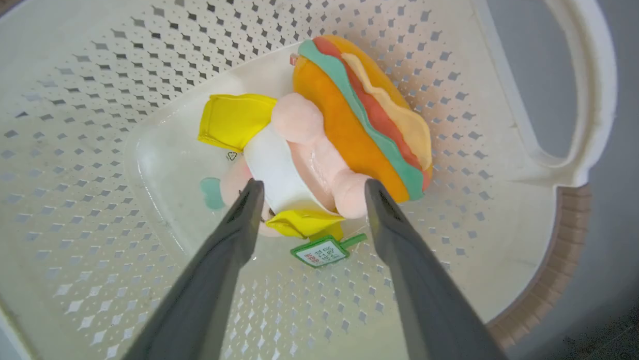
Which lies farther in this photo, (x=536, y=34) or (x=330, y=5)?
(x=536, y=34)

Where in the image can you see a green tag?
(320, 251)

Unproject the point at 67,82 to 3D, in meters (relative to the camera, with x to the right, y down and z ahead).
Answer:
(-0.151, -0.059, 0.142)

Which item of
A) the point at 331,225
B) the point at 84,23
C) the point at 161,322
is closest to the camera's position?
the point at 161,322

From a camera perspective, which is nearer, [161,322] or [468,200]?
[161,322]

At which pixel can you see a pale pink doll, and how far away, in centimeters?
[302,147], 17.2 centimeters

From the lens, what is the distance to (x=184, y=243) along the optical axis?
0.257 meters

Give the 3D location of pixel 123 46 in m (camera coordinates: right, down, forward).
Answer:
(-0.117, -0.079, 0.143)

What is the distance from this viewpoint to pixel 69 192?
0.587ft

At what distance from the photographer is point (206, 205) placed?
24.8 centimetres

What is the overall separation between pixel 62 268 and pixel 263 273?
15.3 cm

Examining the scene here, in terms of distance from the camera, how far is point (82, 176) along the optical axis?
0.625 ft

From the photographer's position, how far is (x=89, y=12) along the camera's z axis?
0.112 metres

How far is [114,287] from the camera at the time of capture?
0.188 meters

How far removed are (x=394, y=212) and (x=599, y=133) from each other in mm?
90

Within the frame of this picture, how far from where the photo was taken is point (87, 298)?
16.8cm

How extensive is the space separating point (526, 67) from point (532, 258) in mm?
227

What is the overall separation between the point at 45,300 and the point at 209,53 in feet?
0.639

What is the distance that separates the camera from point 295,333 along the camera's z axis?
185 millimetres
